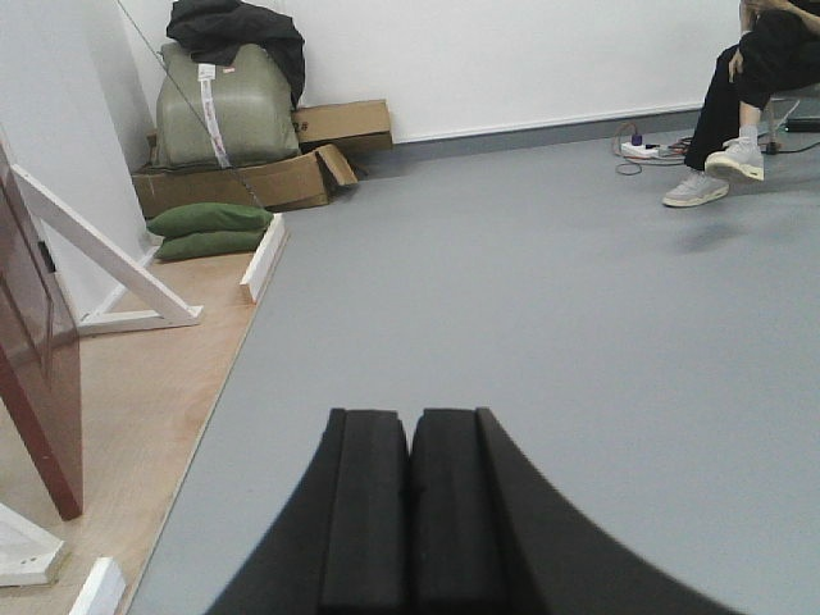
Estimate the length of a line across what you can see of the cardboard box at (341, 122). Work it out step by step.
Actual span ≈ 23.0 cm
Edge pixels: (339, 105), (345, 153)
Apparent span = √((345 - 339)² + (153 - 105)²) = 48 px
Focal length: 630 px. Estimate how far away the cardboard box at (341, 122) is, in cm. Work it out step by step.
Distance from the camera = focal length × actual span / apparent span = 630 × 23.0 / 48 = 301.9 cm
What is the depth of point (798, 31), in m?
2.171
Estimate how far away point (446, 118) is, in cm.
335.2
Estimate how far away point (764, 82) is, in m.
2.144
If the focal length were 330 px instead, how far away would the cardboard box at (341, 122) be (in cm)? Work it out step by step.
Distance from the camera = focal length × actual span / apparent span = 330 × 23.0 / 48 = 158.1 cm
